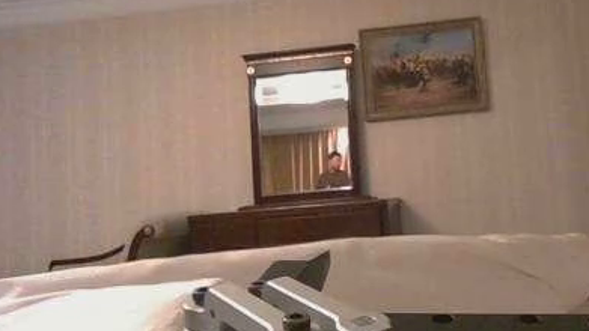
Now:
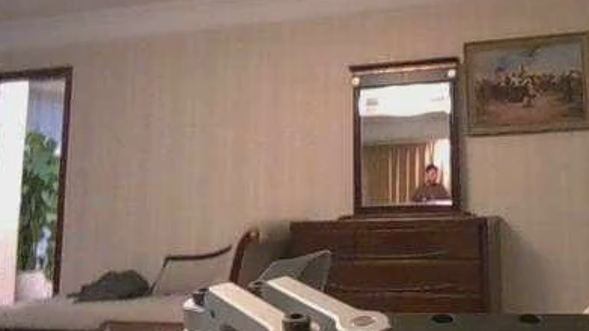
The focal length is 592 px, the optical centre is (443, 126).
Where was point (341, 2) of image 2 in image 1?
out of view
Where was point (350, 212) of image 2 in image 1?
[250, 203]
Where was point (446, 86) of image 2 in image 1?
[343, 73]
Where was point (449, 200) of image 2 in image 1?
[350, 186]
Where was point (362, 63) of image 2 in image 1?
[256, 53]
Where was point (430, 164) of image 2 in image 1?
[333, 151]
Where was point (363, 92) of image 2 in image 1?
[259, 81]
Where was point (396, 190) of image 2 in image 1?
[297, 178]
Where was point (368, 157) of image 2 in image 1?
[266, 146]
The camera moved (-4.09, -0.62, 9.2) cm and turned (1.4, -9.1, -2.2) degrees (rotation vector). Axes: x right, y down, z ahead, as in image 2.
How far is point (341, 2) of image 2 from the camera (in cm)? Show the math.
In image 1: out of view, so can't triangulate
Estimated depth ≈ 391.7 cm
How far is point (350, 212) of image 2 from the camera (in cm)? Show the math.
In image 1: (250, 203)
Lens distortion: small
With the camera's turn undone = (250, 203) rotated by (-1.4, 9.1, 2.2) degrees = (346, 209)
Parallax in x = 346 - 350 = -4 px, too small to triangulate
Estimated depth ≈ 371.6 cm
